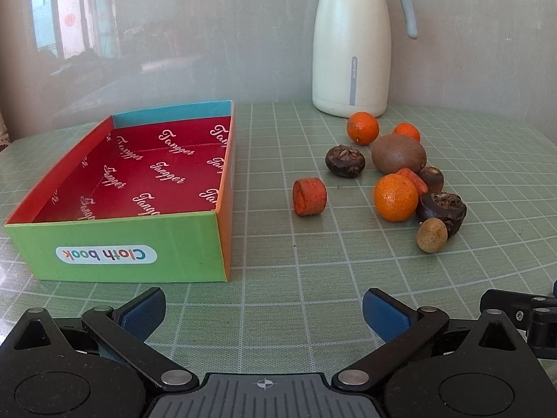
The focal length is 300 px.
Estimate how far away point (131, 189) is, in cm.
29.5
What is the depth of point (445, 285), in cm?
18.1
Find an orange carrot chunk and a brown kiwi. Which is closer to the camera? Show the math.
Orange carrot chunk: pixel (309, 191), depth: about 23.4 cm
Brown kiwi: pixel (394, 153), depth: about 27.8 cm
Depths: 23.4 < 27.8
Closer to the camera: orange carrot chunk
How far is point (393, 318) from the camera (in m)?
0.10
